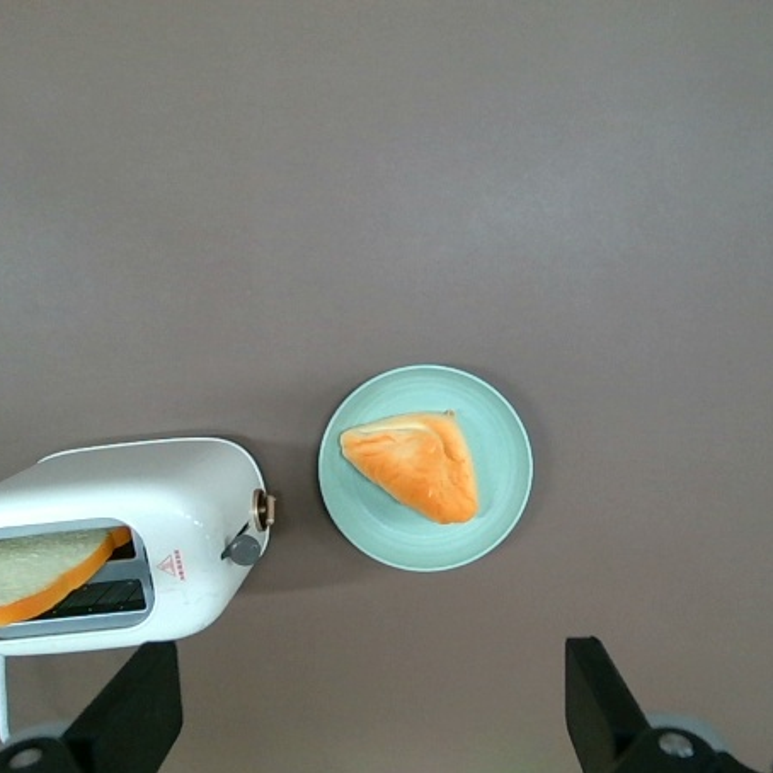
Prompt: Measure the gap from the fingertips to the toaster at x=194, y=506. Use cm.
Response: About 37.2 cm.

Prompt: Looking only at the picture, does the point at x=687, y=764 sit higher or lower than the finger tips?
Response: Lower.

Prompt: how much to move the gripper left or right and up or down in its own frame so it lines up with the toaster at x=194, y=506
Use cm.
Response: 16.1 cm left; 6.2 cm down.

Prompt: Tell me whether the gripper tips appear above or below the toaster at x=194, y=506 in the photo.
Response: Below.

